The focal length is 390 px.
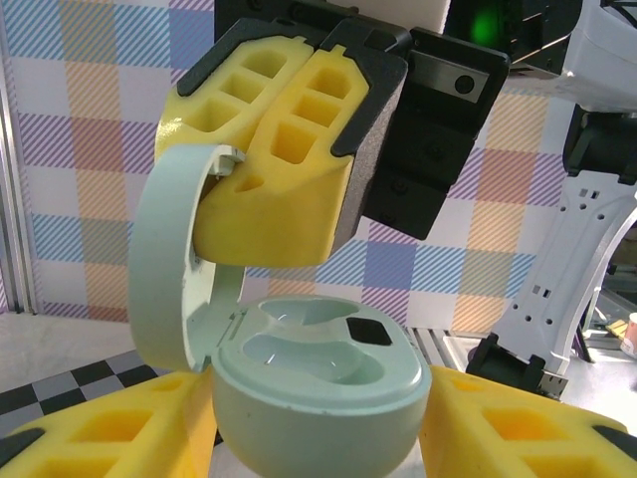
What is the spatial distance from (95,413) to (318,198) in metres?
0.06

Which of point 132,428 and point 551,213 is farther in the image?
point 551,213

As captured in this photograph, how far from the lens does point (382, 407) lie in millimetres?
65

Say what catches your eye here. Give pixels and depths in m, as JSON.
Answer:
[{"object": "charging case", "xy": [328, 398], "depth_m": 0.063}]

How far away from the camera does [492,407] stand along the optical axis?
6.9cm

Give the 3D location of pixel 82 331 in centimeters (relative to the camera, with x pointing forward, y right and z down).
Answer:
(64.2, -38.2, 15.0)

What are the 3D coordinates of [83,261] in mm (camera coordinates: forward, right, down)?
(735, -435, 40)

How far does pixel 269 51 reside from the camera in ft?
0.35

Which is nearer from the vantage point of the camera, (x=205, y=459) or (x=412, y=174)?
(x=205, y=459)

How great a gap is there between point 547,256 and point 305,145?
0.38 m

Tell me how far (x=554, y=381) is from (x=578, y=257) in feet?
0.39

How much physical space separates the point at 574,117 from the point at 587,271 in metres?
0.16

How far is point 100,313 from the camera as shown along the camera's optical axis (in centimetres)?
76.2

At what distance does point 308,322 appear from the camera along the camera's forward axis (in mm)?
97

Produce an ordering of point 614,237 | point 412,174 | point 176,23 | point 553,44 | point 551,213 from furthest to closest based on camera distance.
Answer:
point 551,213
point 176,23
point 614,237
point 553,44
point 412,174

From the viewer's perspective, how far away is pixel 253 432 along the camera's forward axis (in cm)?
6.9

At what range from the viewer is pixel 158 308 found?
0.07 meters

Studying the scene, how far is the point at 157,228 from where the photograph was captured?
0.07m
